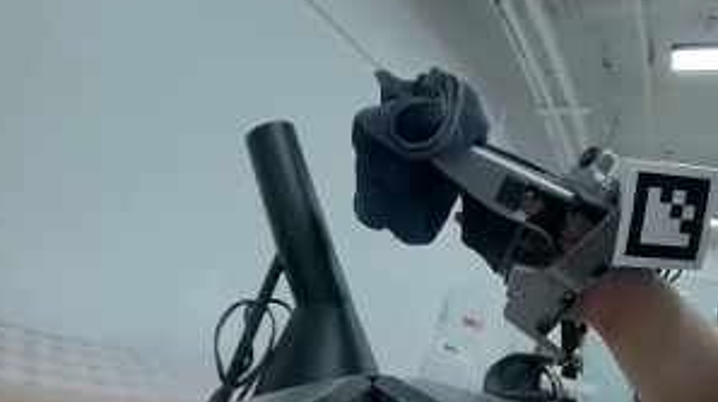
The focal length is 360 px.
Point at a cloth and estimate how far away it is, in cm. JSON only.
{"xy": [427, 116], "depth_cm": 23.4}
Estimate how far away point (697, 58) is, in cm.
156.5
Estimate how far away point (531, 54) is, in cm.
214.0
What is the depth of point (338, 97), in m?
1.561
